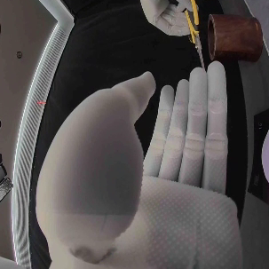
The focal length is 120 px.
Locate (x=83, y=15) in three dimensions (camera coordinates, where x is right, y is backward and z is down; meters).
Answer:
(-0.674, -1.172, -1.232)

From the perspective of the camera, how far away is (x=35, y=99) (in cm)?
102.7

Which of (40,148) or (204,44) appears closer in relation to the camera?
(204,44)

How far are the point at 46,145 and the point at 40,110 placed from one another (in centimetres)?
36.0

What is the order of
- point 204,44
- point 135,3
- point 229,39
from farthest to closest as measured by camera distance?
point 135,3, point 204,44, point 229,39

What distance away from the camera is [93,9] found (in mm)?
1092

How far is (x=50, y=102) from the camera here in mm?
1128

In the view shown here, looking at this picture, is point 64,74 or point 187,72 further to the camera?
point 64,74

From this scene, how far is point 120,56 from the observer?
827 mm

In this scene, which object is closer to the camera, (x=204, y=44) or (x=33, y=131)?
(x=204, y=44)

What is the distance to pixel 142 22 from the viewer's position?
0.80 meters

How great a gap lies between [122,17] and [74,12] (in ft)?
2.74

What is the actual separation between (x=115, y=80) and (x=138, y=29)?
0.39m

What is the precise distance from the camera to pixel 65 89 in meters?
1.05

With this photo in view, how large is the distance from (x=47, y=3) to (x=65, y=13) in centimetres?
27.7

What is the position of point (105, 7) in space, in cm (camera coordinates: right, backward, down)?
(-34.0, -103.8, -115.8)

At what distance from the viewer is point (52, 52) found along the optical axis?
1096mm

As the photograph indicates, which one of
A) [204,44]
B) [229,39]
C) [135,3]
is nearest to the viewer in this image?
[229,39]

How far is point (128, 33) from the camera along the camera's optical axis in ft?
2.75

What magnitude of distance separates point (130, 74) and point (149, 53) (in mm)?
181

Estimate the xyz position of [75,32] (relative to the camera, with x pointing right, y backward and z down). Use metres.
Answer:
(-0.756, -1.190, -1.022)

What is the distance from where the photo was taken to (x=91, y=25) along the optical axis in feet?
3.51

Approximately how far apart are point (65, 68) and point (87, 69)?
15.88 inches
